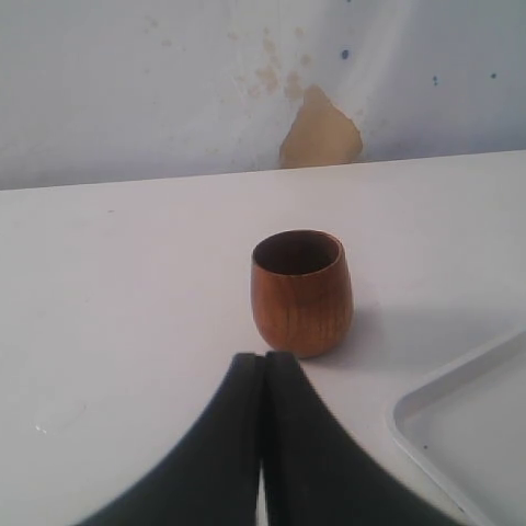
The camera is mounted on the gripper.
<question>Were the white tray at <477, 424> exchanged with an item placed at the very middle of the picture, in which direction, right or left, would the white tray at <477, 424> be carried?</question>
<answer>Left.</answer>
<question>If someone blew on the white tray at <477, 424> from the side facing the middle of the photo, which way would it drift in the image, left or right?</question>
<answer>Right.</answer>
